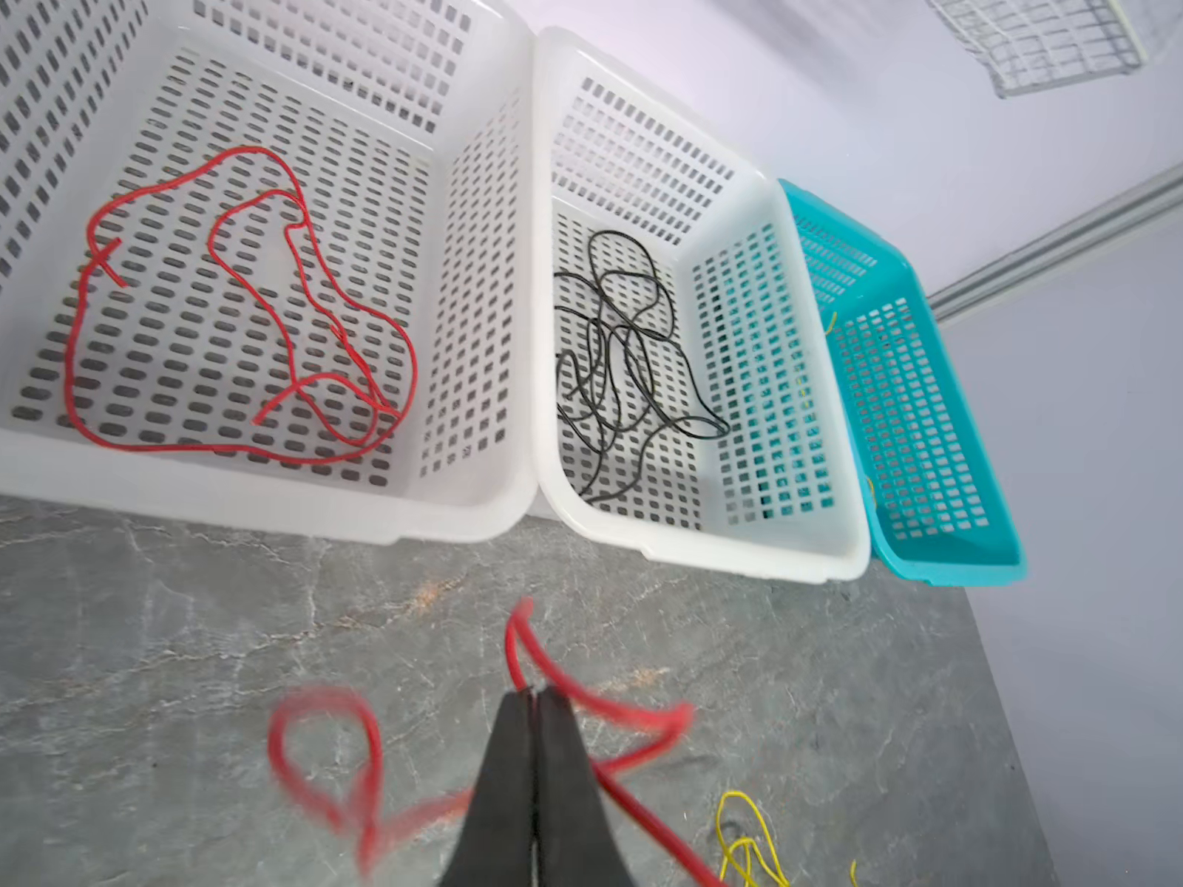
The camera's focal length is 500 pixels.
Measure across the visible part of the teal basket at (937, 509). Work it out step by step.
True span ≈ 35.3 cm
Edge pixels: (838, 211), (959, 585)
Apparent span = √((959 − 838)² + (585 − 211)²) = 393 px
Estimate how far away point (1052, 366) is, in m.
0.620
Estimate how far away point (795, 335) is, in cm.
40.5
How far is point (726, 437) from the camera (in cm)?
42.5
